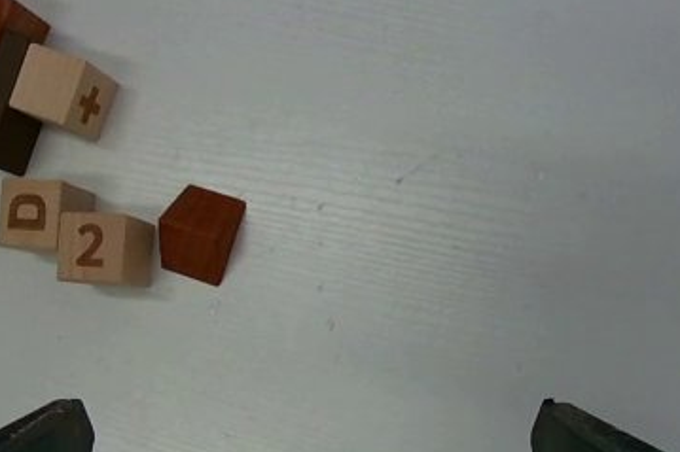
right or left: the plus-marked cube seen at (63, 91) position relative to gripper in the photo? left
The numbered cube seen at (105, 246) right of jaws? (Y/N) N
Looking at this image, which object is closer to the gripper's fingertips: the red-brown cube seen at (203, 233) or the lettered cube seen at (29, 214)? the red-brown cube
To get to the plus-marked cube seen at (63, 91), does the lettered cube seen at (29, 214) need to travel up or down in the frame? up
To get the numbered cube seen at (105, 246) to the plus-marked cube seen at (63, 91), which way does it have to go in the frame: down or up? up
